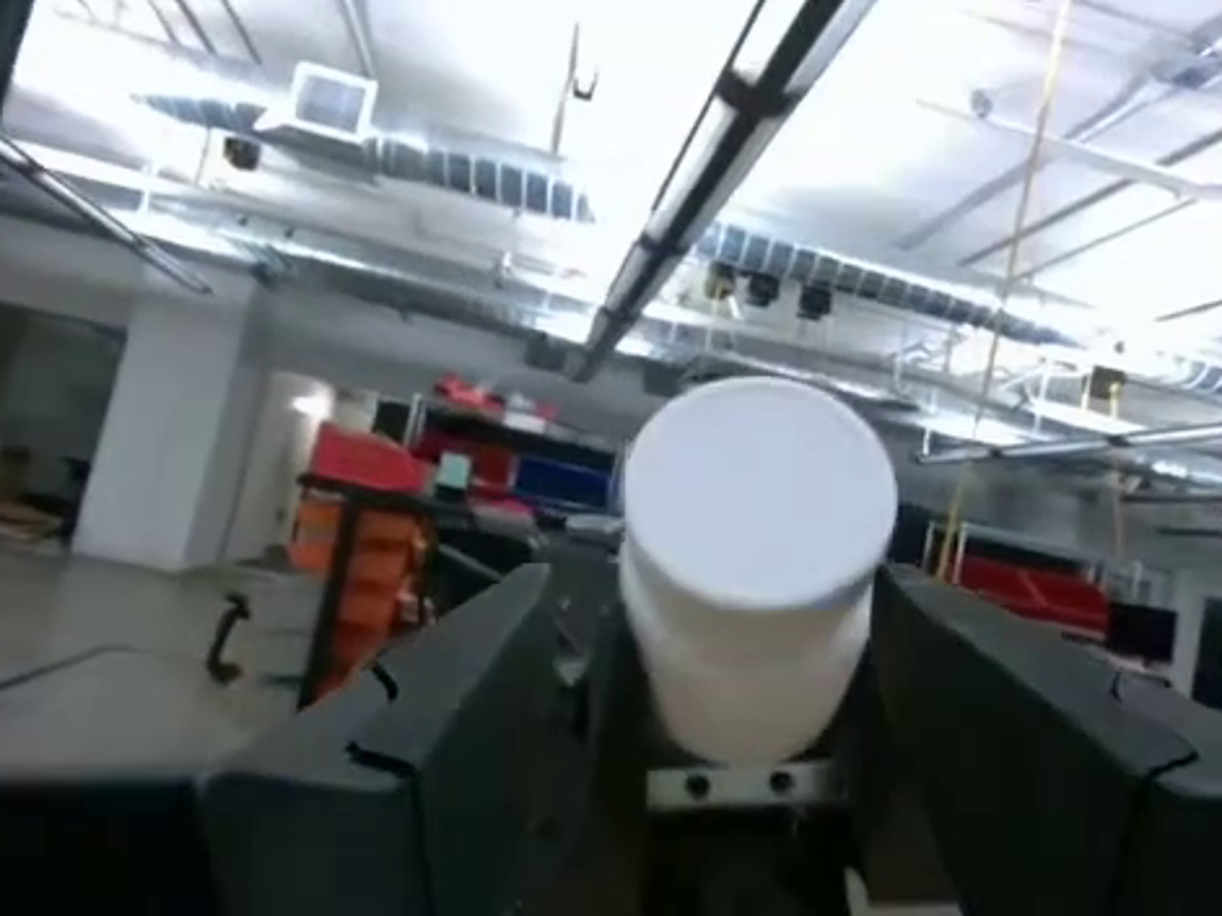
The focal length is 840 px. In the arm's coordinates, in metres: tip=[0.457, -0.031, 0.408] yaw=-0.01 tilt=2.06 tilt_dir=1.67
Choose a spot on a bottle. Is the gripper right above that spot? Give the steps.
Bottle: pixel (756, 592)
Where the gripper would land: (711, 598)
Gap right in the image: about 0.005 m
Gap up in the image: about -0.006 m
Image right, in the arm's axes = (cos(yaw), sin(yaw)) = (cos(-0.01), sin(-0.01)) = (1.000, -0.010)
Image up, in the arm's axes = (-sin(yaw), cos(yaw)) = (0.010, 1.000)
Move = gap right * image right + gap up * image up = 0.005 * (1.000, -0.010) + (-0.006) * (0.010, 1.000) = (0.005, -0.006) m
Target = tip + move = (0.457, -0.031) + (0.005, -0.006) = (0.462, -0.037) m
Distance to move = sqrt(0.005^2 + (-0.006)^2) = 0.008 m
Lined up (within 0.02 m)? 0.008 < 0.02, so yes
